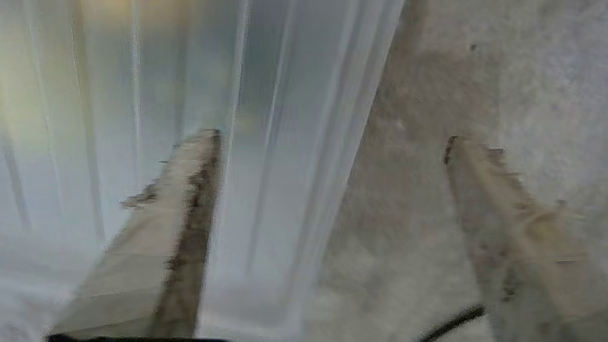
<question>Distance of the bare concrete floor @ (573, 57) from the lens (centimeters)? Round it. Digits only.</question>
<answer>22</answer>
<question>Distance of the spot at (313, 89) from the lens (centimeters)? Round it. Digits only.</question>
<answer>23</answer>
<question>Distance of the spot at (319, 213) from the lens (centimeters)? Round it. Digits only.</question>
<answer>27</answer>
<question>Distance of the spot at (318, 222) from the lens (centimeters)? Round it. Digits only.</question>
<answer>27</answer>
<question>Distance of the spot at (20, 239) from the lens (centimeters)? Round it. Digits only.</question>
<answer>30</answer>
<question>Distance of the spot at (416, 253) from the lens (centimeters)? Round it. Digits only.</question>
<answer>28</answer>
